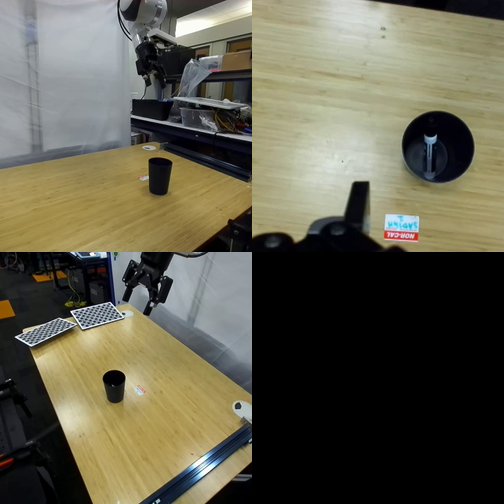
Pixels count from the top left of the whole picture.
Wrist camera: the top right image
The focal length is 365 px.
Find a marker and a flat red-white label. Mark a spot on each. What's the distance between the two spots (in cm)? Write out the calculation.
Marker: at (429, 157), depth: about 50.2 cm
Flat red-white label: at (401, 228), depth: about 54.7 cm
Gap in the image plane: about 11.5 cm
Depth gap = 54.7 - 50.2 = 4.5 cm
Distance = sqrt(gap in the image plane^2 + depth gap^2) = sqrt(11.5^2 + 4.5^2) = 12.3 cm
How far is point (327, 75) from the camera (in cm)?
56.8
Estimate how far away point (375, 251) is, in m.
0.10
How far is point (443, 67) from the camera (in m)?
0.58
